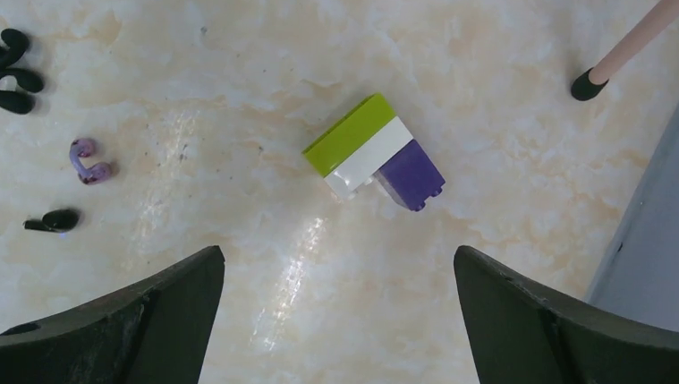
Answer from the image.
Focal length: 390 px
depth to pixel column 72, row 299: 26.0 centimetres.
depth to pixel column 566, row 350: 7.3 centimetres.
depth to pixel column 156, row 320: 9.5 centimetres.
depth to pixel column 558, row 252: 33.1 centimetres.
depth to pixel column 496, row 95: 30.0 centimetres.
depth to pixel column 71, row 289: 26.0 centimetres.
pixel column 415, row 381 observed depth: 32.1 centimetres.
